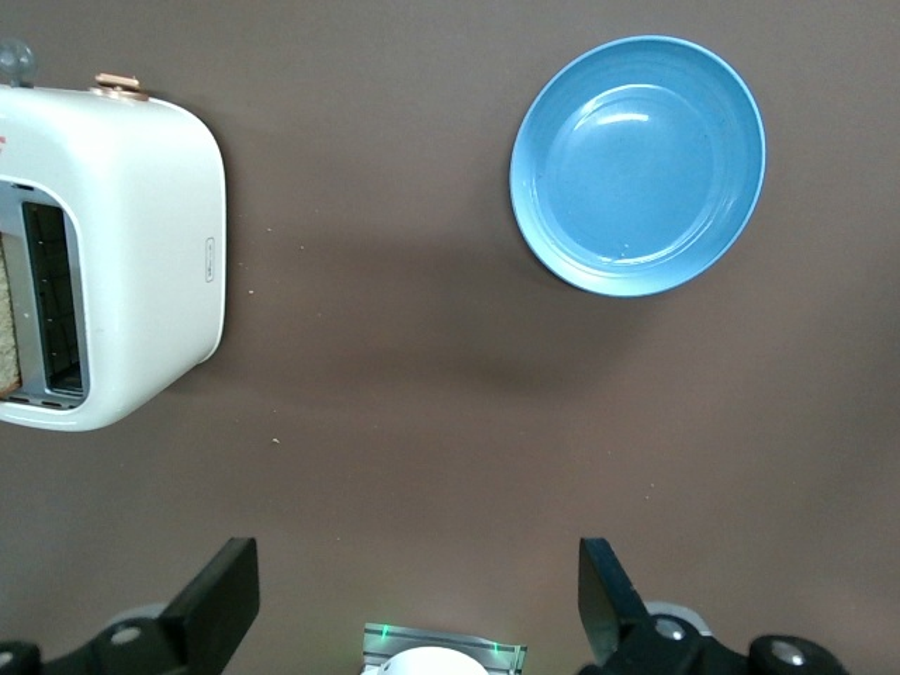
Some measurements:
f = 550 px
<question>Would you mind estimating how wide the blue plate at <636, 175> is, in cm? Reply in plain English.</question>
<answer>Edge to edge, the blue plate at <636, 175> spans 19.6cm.</answer>
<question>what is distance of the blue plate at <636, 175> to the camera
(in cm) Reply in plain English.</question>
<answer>The distance from the camera to the blue plate at <636, 175> is 44.8cm.</answer>
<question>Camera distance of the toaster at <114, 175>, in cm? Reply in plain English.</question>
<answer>The estimated depth of the toaster at <114, 175> from the camera is 32.6cm.</answer>
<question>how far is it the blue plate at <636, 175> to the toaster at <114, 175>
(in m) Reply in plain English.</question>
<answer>Measured in 3D, the distance from the blue plate at <636, 175> to the toaster at <114, 175> is 0.378m.</answer>
